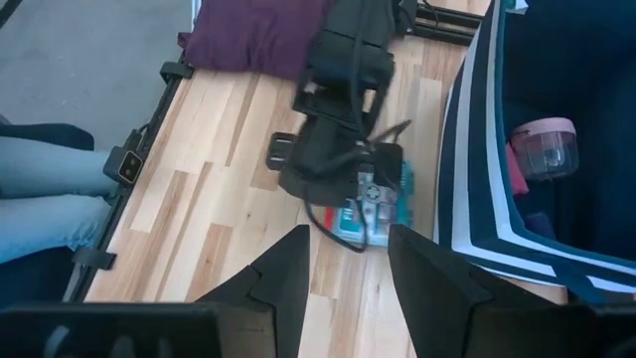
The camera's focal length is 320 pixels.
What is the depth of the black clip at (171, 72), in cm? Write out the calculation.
Actual size: about 6.2 cm
Edges: (160, 72), (193, 72)
Size in pixels = 193 - 160 = 33 px
Depth = focal length * actual size / size in pixels = 320 * 6.2 / 33 = 60.1 cm
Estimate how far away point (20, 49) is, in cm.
161.9
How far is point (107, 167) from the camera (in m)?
0.479
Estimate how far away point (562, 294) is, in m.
0.503
